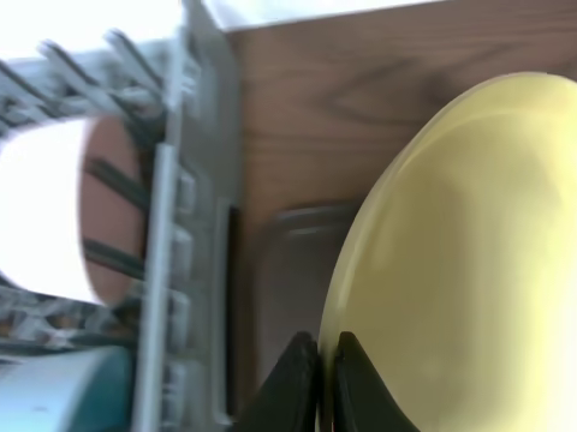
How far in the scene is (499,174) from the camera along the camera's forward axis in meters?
0.136

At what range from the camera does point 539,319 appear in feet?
0.457

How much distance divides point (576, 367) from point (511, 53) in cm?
28.4

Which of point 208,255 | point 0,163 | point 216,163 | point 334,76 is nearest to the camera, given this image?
point 0,163

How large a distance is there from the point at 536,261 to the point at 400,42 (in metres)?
0.272

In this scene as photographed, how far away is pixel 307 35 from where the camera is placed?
376 mm

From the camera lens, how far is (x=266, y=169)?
0.331 meters

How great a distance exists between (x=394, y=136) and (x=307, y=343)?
0.867ft

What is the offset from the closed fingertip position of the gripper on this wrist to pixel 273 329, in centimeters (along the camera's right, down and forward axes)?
(-1.7, 4.6, 18.3)

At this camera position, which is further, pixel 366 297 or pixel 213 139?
pixel 213 139

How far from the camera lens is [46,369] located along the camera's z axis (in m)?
0.184

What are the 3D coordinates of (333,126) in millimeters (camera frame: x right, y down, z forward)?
(39, -76, 332)

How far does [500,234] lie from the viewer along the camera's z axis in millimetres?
136

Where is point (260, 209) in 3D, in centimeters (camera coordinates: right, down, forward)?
(-2.2, -0.5, 31.7)

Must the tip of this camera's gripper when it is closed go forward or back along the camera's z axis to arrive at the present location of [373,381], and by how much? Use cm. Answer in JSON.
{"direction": "back", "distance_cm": 2.8}

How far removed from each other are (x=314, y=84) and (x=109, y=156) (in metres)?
0.185

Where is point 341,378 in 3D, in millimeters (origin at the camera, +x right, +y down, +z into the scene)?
(10, 29, 69)

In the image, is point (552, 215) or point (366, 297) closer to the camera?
point (366, 297)

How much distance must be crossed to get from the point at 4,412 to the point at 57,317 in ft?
0.430

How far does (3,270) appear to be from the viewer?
22.3cm

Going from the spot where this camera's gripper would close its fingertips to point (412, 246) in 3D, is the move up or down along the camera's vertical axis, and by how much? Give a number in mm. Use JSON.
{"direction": "up", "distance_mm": 25}

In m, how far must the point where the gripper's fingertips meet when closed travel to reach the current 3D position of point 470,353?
0.063

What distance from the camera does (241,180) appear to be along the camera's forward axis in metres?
0.331

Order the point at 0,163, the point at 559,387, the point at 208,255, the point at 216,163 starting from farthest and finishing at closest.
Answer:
the point at 216,163 > the point at 208,255 > the point at 0,163 > the point at 559,387

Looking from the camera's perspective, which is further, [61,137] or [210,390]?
[210,390]

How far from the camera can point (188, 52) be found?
10.68 inches

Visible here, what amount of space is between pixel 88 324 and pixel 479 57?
378 millimetres
